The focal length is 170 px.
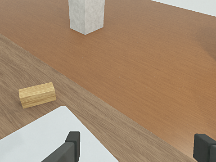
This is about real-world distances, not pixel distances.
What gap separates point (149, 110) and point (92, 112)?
1.231 m

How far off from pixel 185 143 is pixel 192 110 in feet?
1.317

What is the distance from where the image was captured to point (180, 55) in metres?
2.488

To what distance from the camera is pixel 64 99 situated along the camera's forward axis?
557 mm

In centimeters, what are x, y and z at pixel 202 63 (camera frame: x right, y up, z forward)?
(124.7, 23.6, 237.5)

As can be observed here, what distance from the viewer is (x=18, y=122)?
0.475 meters

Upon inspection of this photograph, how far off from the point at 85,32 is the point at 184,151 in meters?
2.122

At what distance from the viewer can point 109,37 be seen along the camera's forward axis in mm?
2778

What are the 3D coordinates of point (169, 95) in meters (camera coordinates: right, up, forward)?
(0.642, -0.147, 1.847)

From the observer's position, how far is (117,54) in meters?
2.397

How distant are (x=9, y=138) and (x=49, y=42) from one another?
7.470ft

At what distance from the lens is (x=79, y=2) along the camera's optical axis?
251.6cm

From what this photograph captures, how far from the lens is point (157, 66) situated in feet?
7.375

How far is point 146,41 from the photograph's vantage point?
8.969 feet

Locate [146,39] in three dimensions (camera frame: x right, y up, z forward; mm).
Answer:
(614, 652, 2794)

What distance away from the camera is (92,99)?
1.861 feet
